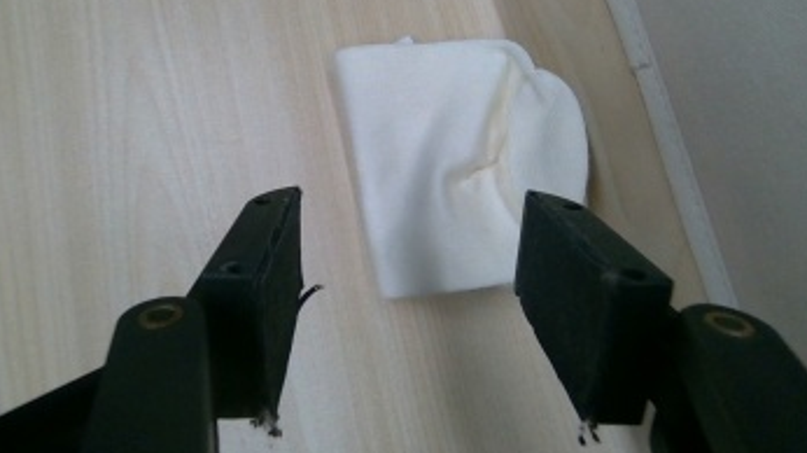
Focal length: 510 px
Is the folded white cloth's width bigger than 0.1 metres? Write 1 for yes and 0 for no.
Answer:
0
